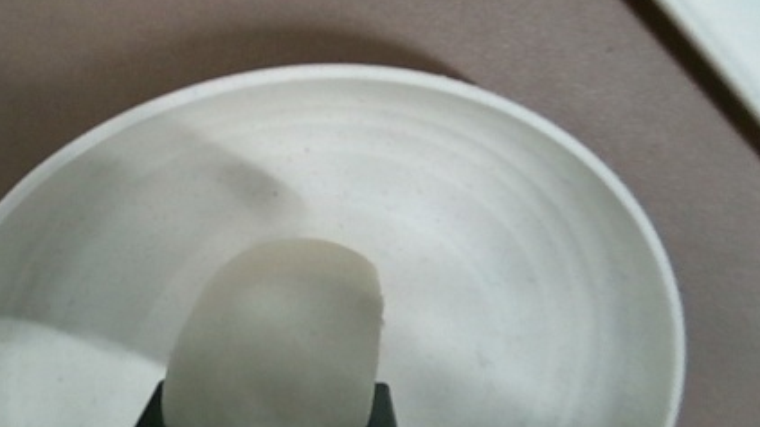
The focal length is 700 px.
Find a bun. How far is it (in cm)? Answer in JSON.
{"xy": [274, 402], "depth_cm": 12.3}
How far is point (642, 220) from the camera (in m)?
0.171
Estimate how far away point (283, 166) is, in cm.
16.0
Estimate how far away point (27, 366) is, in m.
0.170
